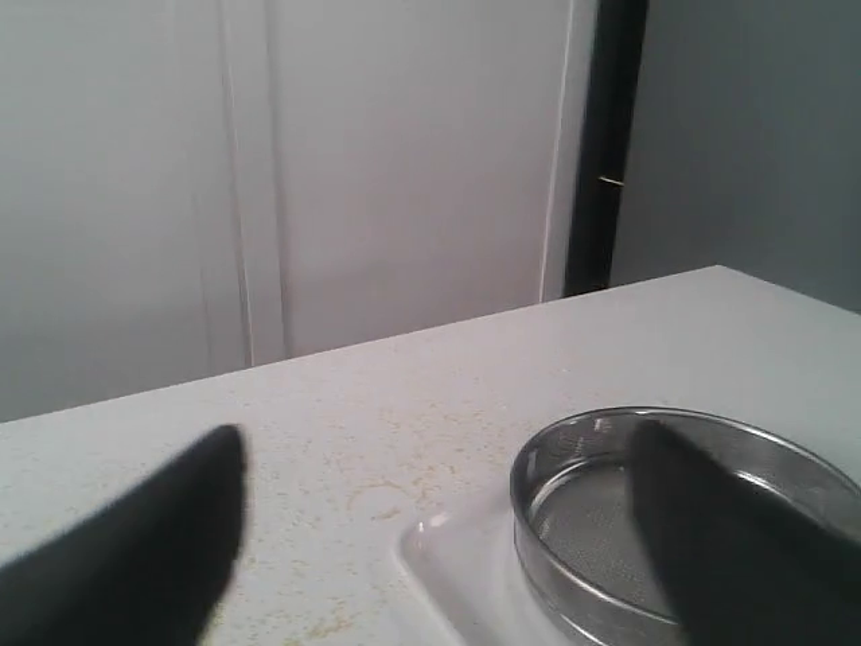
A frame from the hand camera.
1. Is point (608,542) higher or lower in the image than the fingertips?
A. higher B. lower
B
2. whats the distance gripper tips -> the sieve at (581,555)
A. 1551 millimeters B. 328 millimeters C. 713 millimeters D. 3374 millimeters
B
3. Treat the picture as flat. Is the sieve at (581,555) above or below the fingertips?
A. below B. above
A
